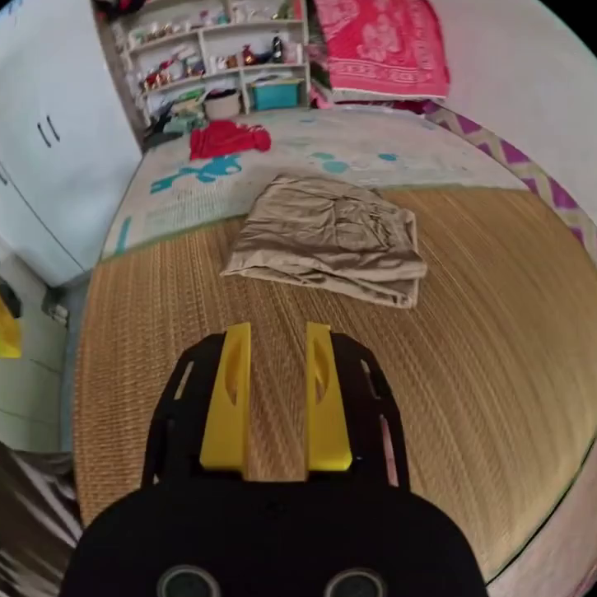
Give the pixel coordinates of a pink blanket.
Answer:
[376,36]

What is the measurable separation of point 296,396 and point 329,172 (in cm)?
61.9

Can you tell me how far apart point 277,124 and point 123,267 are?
960mm

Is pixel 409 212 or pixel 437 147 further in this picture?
pixel 437 147

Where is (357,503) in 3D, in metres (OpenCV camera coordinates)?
(0.015, 0.047, 0.041)

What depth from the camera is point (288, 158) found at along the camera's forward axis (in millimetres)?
708

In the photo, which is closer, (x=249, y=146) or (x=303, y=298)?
(x=303, y=298)

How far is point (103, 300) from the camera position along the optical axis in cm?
39.7

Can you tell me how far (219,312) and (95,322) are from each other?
282mm

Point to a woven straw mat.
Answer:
[394,385]

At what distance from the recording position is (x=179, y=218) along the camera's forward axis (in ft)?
1.744

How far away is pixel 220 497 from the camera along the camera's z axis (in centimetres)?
4.0

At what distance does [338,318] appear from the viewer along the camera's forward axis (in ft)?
1.171

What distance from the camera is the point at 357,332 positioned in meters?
0.343

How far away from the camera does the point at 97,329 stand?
357 mm

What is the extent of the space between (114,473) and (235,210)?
0.579 meters

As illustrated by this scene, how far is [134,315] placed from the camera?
0.372 metres

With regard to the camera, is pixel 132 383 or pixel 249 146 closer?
pixel 132 383

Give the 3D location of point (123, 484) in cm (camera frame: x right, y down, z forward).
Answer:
(-25.4, 26.3, 20.8)
